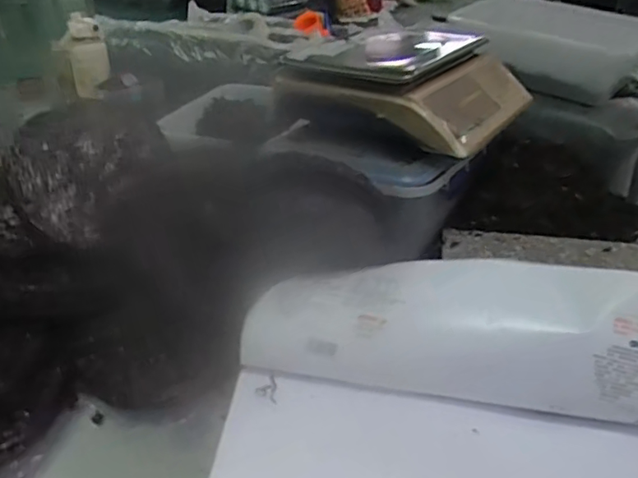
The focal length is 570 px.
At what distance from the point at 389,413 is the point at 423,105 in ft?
1.424

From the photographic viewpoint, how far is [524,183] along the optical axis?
3.097ft

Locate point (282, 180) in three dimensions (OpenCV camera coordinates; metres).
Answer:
(-0.047, -0.076, 0.737)

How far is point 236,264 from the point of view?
71.7 centimetres

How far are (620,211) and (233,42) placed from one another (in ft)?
3.327

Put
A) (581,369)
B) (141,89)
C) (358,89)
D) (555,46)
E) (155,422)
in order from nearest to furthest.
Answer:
(581,369), (155,422), (358,89), (555,46), (141,89)

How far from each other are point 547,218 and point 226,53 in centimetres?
94.1

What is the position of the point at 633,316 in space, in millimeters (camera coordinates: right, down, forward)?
(311, 77, 567)

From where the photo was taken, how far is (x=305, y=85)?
90.3 centimetres

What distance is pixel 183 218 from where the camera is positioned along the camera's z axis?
0.725 metres

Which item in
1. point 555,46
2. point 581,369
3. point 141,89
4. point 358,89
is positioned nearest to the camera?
point 581,369

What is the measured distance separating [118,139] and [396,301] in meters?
0.434

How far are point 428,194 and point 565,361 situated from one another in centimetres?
32.3

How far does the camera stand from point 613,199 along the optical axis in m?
0.986

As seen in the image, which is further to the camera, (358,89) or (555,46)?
(555,46)

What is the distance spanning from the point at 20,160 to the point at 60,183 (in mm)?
53

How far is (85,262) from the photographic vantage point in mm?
703

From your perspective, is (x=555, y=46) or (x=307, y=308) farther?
(x=555, y=46)

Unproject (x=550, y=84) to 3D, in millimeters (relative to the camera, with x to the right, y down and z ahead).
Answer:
(436, -292, 1080)

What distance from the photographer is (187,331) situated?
0.687 metres

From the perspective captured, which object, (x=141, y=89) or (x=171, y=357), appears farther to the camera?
(x=141, y=89)

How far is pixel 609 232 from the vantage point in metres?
0.928

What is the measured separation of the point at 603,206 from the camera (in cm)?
97.2
